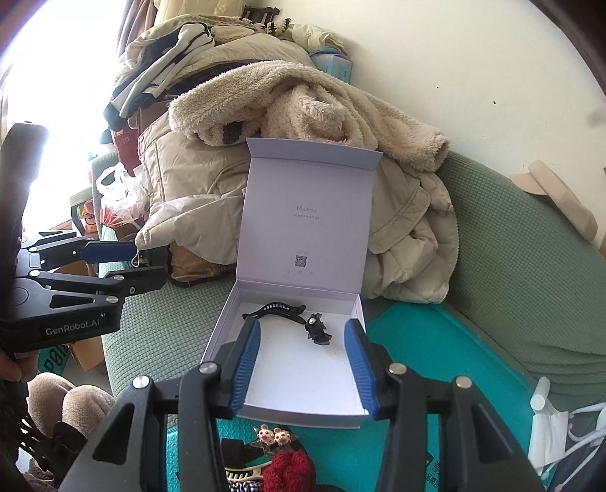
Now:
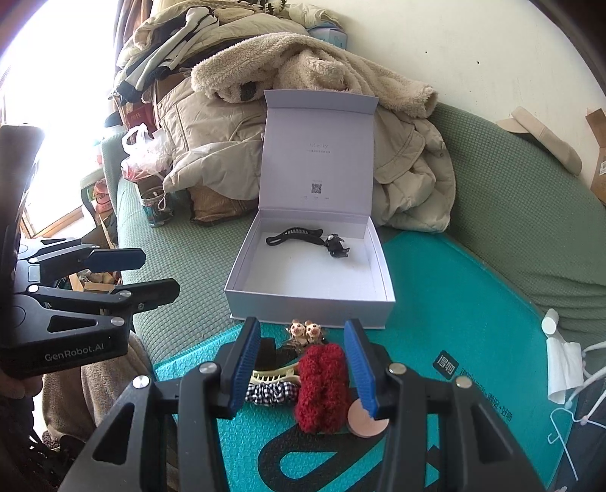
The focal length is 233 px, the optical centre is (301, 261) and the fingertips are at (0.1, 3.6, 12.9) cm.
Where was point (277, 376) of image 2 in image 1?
[245, 474]
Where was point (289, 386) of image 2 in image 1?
[255, 488]
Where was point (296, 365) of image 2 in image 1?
[263, 467]
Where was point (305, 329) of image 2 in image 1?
[274, 436]
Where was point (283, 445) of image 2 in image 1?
out of view
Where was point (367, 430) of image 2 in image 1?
out of view
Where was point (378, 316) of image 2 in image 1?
[353, 421]
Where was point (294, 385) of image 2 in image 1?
[259, 486]
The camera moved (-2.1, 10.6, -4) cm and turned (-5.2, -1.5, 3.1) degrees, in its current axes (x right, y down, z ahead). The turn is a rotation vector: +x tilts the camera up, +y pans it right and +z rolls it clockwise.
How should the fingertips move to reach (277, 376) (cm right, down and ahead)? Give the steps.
In image 1: (245, 474)
Lens distortion: too large to triangulate
Depth by eye ≈ 24.8 cm
Right of the camera ≈ -2.7 cm
Down from the camera ≈ 13.5 cm
From the fingertips = (right, down, depth) - fingertips = (-2.7, 13.5, 24.8) - (0.1, 3.6, 12.9) = (-2.8, 9.9, 11.9) cm
Would closing now pinch that exact spot? no
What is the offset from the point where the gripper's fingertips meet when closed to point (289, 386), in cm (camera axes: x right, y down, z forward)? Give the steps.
In image 1: (255, 488)
Lens distortion: too large to triangulate
Depth by eye ≈ 22.6 cm
Right of the camera ≈ -1.2 cm
Down from the camera ≈ 13.6 cm
From the fingertips = (right, down, depth) - fingertips = (-1.2, 13.6, 22.6) - (0.1, 3.6, 12.9) = (-1.3, 10.0, 9.7) cm
Would closing now pinch that exact spot? no
